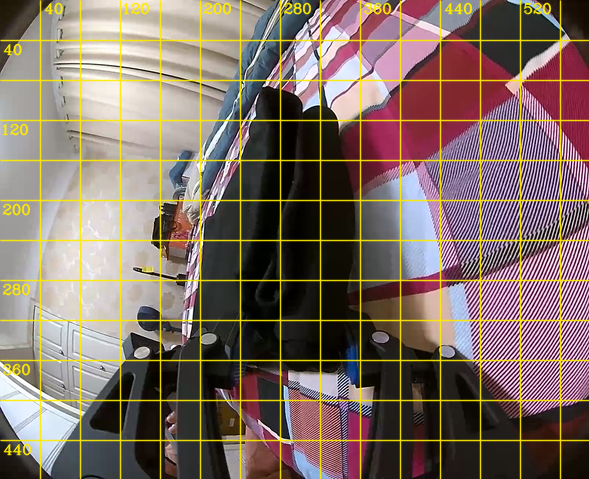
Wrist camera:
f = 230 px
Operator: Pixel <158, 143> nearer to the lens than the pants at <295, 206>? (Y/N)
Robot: N
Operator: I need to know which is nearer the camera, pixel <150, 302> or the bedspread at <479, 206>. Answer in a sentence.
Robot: Pretty sure it's the bedspread at <479, 206>.
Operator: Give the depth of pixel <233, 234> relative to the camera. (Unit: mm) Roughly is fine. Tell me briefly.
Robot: Looks like 196 millimetres.
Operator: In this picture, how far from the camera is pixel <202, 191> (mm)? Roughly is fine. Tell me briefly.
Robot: Around 1171 millimetres.
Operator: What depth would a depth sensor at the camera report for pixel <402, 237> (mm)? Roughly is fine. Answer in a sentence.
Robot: It's roughly 101 millimetres from the lens.
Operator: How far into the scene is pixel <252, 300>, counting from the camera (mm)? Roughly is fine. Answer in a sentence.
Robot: I'd estimate 92 millimetres.
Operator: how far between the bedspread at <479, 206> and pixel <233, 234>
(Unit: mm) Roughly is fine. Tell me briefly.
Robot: 181 millimetres
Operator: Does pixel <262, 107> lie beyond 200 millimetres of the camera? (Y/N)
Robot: N
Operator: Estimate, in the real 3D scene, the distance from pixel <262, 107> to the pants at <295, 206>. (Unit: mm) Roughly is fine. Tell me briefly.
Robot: Around 78 millimetres, point to point.
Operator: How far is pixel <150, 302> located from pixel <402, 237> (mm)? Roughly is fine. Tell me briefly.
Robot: Estimated: 2327 millimetres.
